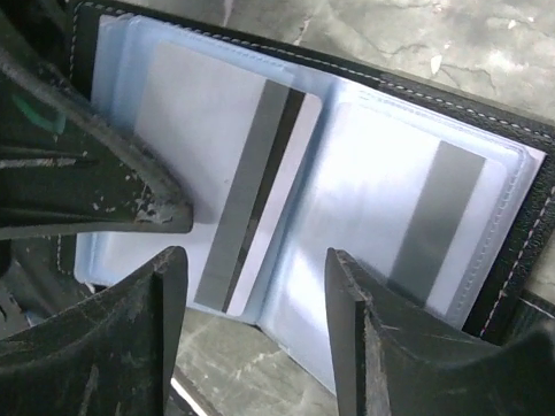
Question: Depth of the spot at (378, 163) from the viewer in centimeters? Round it. Say it as you would aloud.
Answer: fourteen centimetres

Question: distance from camera to the spot at (99, 182) in centimeters? Round it. Say it as you would aloud.
Answer: sixteen centimetres

Question: camera distance: the spot at (192, 254) less than the spot at (4, 162)? (Y/N)
Answer: N

Question: Need depth of the spot at (498, 56) from the camera. Answer in centimeters. Round it. Say it as you would aloud.
Answer: thirteen centimetres

Question: closest to cam between the spot at (422, 268) and the spot at (266, 172)?
Answer: the spot at (422, 268)

